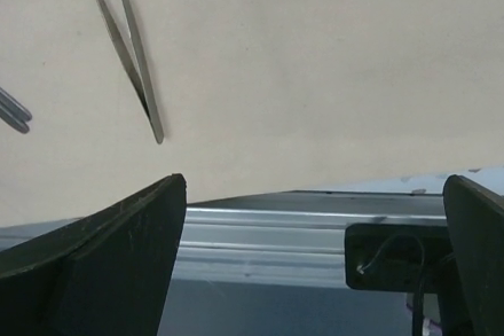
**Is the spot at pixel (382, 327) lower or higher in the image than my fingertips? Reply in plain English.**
In the image, the spot at pixel (382, 327) appears lower than the fingertips.

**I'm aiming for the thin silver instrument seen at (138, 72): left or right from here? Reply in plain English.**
For alignment with the thin silver instrument seen at (138, 72), the direction of travel is left.

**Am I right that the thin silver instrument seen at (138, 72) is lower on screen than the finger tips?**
No.

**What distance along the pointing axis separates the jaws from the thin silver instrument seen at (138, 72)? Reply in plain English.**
Ignoring sideways offset, the thin silver instrument seen at (138, 72) is ahead of the fingertips along the approach axis by 12.2 centimetres.

